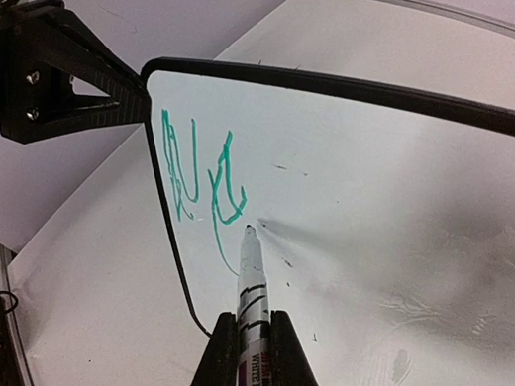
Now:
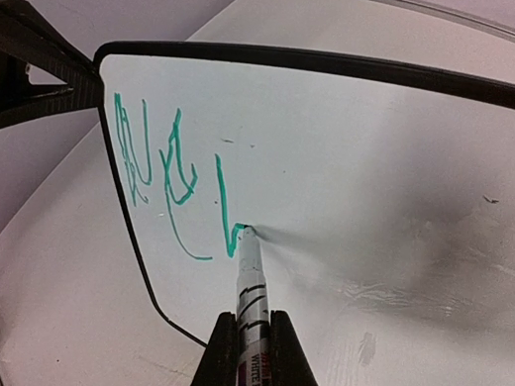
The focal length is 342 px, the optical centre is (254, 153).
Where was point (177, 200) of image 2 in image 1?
[224, 220]
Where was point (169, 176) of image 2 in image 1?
[217, 196]
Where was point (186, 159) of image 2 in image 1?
[236, 181]
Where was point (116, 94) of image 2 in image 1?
[164, 111]
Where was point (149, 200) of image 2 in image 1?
[194, 217]
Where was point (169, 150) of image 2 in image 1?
[218, 171]
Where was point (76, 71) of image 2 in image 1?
[123, 86]
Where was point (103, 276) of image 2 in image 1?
[140, 281]
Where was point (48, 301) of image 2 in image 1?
[83, 302]
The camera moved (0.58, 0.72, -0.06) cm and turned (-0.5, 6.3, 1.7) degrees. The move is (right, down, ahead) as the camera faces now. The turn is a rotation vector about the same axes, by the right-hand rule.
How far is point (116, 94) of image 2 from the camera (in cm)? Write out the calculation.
Match in image 1: (164, 111)
Lens distortion: too large to triangulate
Estimated depth ≈ 15.8 cm
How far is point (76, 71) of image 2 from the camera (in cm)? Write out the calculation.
Match in image 1: (123, 86)
Lens distortion: too large to triangulate
Estimated depth ≈ 15.2 cm
